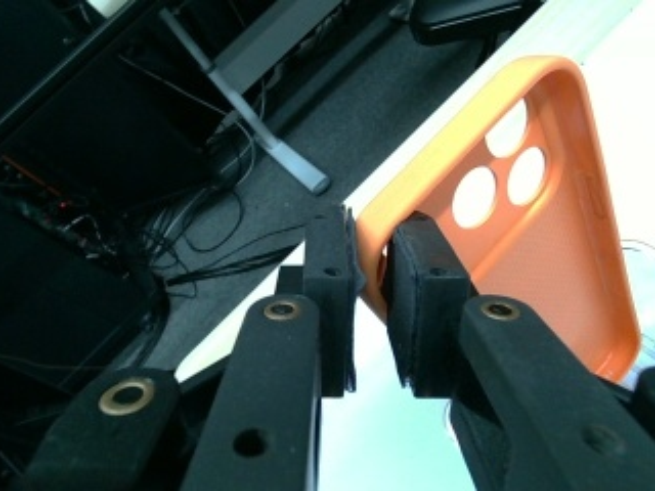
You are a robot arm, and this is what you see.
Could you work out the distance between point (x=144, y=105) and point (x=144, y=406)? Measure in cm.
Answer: 146.5 cm
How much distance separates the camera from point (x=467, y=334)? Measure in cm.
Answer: 7.3 cm
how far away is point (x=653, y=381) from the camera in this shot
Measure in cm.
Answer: 6.0 cm
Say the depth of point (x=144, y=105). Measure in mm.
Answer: 1352 mm
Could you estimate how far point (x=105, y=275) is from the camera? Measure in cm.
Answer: 131.2 cm
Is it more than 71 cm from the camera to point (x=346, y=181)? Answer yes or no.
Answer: yes
